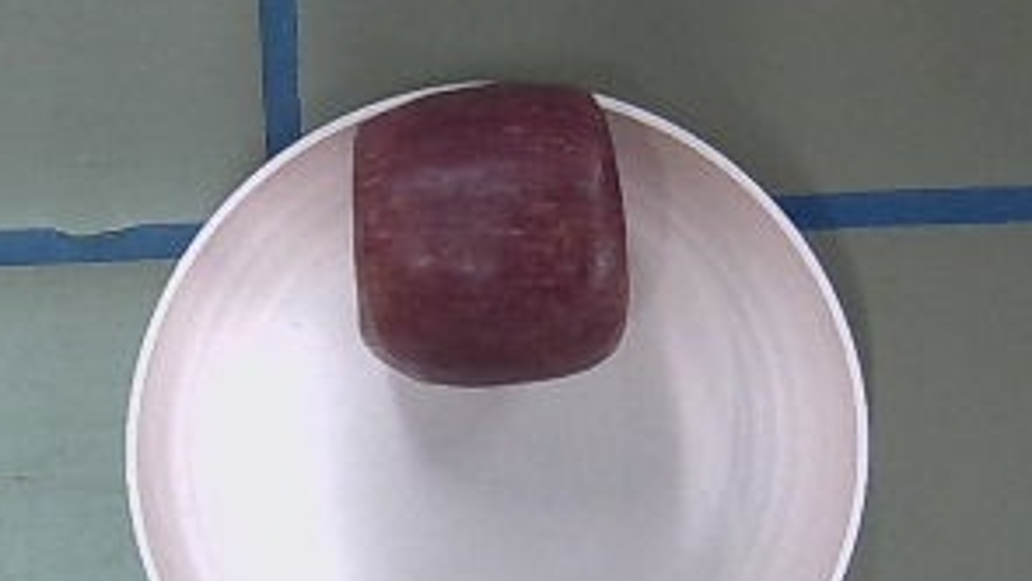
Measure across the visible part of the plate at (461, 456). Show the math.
True size: about 19.6 cm
Opposite edges: (127, 456), (865, 456)
Size in the image = 865 - 127 = 738 px
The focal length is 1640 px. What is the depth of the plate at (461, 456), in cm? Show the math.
Depth = focal length * true size / size in the image = 1640 * 19.6 / 738 = 43.6 cm
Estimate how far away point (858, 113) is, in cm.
44.8
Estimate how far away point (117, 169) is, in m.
0.445
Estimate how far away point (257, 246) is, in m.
0.434
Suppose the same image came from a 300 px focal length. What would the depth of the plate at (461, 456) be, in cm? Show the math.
Depth = focal length * true size / size in the image = 300 * 19.6 / 738 = 8.0 cm
